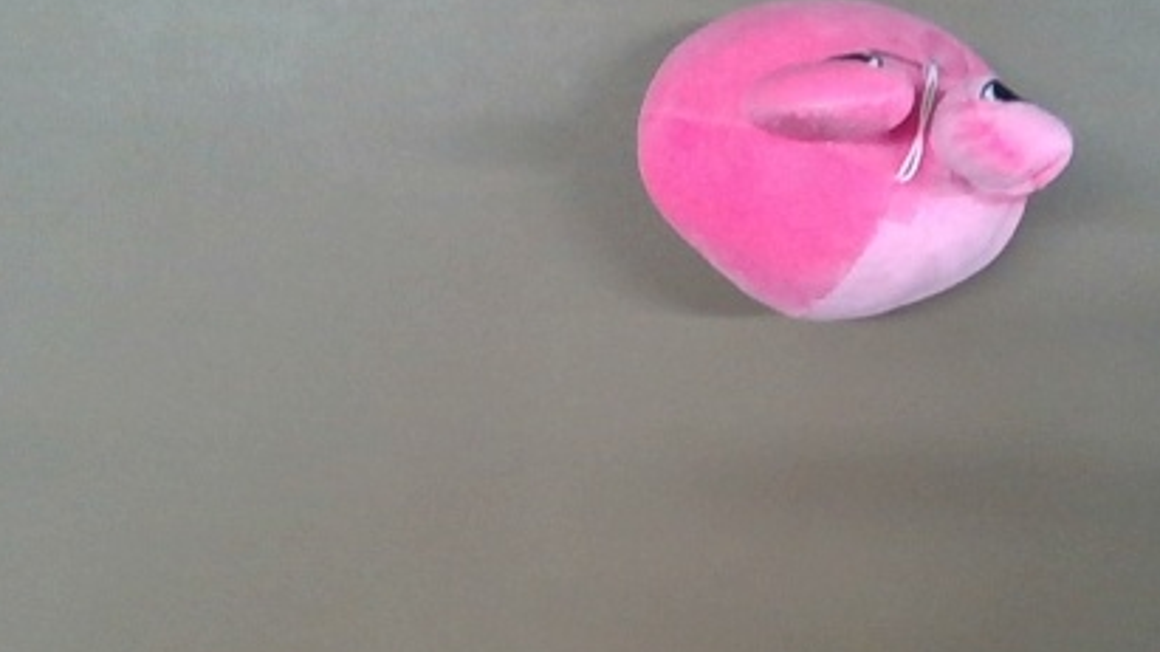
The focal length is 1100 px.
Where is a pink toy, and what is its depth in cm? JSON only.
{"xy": [834, 148], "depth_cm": 44.4}
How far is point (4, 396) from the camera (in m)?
0.65
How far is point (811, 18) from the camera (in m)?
0.48
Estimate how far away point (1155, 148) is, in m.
0.58
